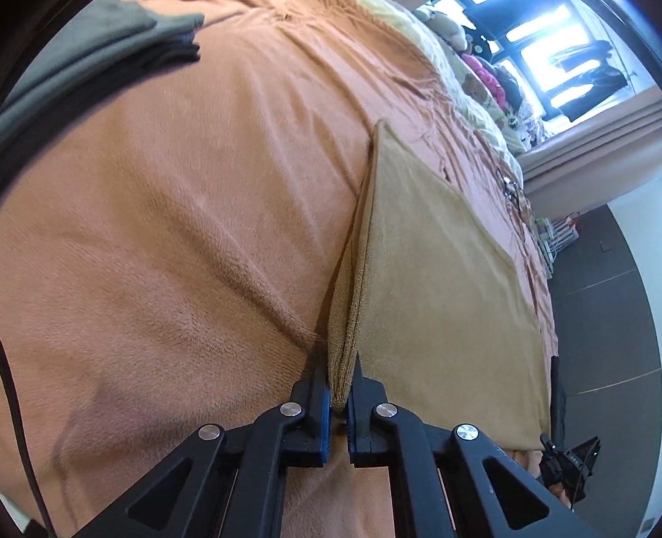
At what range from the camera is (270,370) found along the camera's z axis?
11.5cm

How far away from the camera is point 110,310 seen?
3.16 inches

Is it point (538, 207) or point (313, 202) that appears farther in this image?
point (538, 207)

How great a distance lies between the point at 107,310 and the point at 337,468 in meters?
0.137

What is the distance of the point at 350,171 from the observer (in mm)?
215

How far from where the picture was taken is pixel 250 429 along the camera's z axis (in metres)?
0.065

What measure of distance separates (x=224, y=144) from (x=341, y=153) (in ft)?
0.359

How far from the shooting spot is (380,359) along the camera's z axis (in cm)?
15.3

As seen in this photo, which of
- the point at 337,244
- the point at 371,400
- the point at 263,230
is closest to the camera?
the point at 371,400

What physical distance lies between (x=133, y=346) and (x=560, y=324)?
200.3 centimetres

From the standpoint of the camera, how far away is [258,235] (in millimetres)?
138

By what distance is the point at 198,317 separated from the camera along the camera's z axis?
104mm

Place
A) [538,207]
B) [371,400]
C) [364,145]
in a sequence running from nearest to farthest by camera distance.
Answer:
1. [371,400]
2. [364,145]
3. [538,207]

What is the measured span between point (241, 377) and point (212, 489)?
60 mm

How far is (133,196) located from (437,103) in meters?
0.816

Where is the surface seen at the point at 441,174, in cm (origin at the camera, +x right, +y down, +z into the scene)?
(17.2, -15.1, 37.4)

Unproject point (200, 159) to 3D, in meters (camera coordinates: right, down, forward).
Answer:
(-0.075, -0.065, 0.131)

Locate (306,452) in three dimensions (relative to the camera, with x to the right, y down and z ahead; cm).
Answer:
(-0.7, 5.2, 6.2)

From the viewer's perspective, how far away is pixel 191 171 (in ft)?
0.407

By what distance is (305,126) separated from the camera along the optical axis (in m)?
0.203

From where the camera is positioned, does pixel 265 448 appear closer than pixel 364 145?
Yes

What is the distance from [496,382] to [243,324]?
28.3cm
